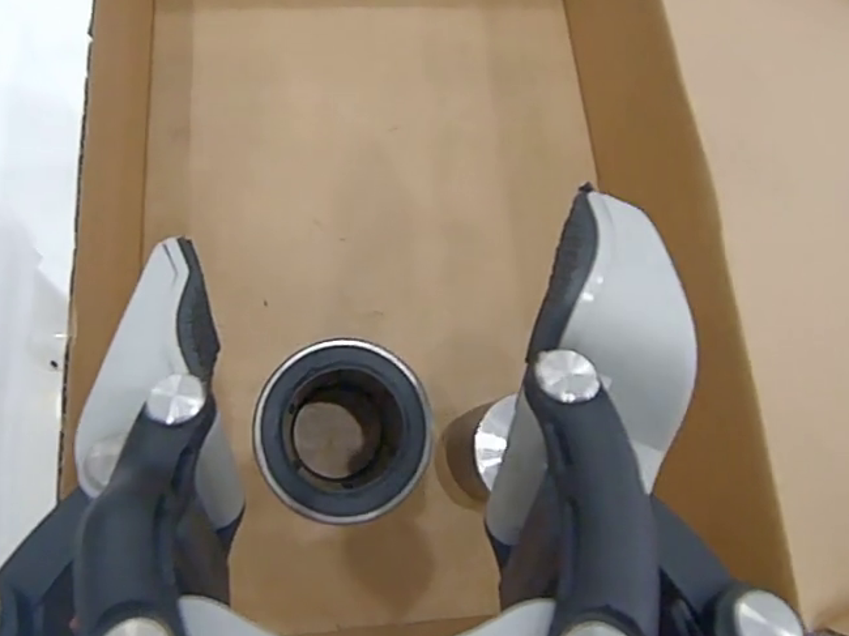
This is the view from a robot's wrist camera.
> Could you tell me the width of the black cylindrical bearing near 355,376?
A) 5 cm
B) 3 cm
A) 5 cm
